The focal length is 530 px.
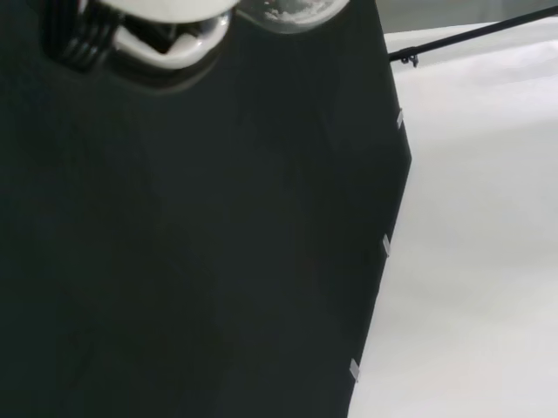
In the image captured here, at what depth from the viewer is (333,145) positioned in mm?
756

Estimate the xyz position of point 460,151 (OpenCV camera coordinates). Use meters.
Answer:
(0.368, -0.120, 1.100)

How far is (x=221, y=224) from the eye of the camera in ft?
1.663

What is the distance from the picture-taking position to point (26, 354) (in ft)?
1.069

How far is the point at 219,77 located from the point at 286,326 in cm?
29.6

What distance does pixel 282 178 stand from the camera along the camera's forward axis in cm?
61.8

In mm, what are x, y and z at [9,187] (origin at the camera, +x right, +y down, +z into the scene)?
(-160, -13, 315)

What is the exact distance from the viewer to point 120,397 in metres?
0.394

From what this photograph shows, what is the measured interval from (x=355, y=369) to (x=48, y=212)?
603 mm

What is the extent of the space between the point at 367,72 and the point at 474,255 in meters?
0.361

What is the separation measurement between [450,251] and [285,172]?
44.3 cm

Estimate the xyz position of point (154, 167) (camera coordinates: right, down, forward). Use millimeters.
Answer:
(-101, -34, 426)

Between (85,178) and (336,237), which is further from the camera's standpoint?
(336,237)

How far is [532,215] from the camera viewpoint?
0.932m

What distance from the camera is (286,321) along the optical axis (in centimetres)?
62.6

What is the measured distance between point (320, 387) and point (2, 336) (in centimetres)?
48.0

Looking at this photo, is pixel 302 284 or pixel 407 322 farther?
pixel 407 322

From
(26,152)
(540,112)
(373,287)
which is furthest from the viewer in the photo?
(540,112)

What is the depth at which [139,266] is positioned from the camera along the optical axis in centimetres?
41.1

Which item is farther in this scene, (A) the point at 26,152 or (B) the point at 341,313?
(B) the point at 341,313

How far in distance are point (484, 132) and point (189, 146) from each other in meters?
0.826

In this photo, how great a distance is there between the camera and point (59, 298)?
1.137 feet

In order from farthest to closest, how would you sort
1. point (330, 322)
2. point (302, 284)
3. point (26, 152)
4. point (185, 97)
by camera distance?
1. point (330, 322)
2. point (302, 284)
3. point (185, 97)
4. point (26, 152)
